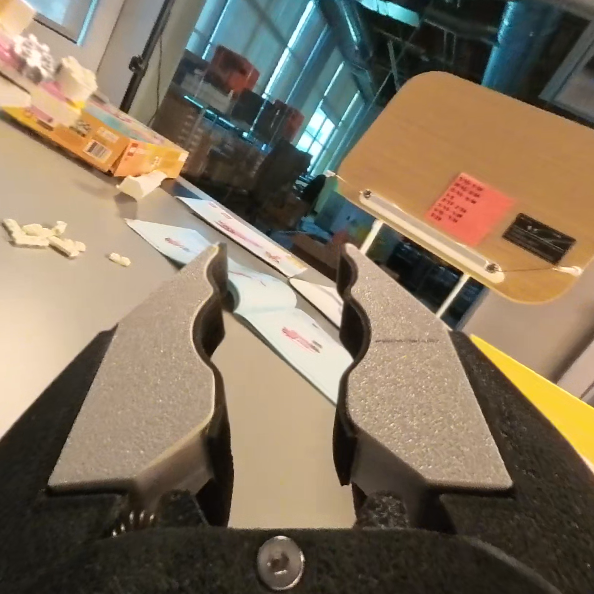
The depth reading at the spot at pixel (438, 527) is sixty-five millimetres.
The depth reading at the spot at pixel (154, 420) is seventy-three millimetres.
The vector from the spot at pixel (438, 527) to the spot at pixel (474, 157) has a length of five hundred seventy-nine millimetres.
